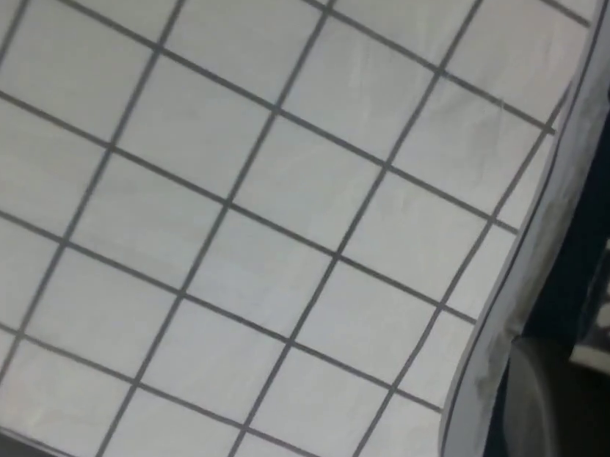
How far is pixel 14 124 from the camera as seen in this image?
248 mm

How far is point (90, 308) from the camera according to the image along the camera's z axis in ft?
0.864

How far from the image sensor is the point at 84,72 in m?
0.246

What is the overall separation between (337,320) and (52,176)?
124mm

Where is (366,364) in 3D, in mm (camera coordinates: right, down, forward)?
(26, 57, 277)

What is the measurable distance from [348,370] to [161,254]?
90 millimetres

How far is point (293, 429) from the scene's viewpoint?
0.279m

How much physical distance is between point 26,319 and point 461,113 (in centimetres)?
18.8

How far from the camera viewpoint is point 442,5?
24.6 centimetres

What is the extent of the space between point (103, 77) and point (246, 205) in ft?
0.231

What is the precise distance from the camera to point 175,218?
0.257 metres

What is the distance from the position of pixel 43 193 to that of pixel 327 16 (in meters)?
0.125

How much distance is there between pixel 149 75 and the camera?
247 millimetres

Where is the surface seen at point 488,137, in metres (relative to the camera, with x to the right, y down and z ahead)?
(0.071, -0.035, 0.258)

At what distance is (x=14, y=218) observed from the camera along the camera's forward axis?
0.253m

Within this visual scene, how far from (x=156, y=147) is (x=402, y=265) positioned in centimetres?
10.7

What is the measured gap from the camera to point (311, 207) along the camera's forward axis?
0.852 ft

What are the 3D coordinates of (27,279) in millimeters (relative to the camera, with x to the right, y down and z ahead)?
(-108, 20, 260)
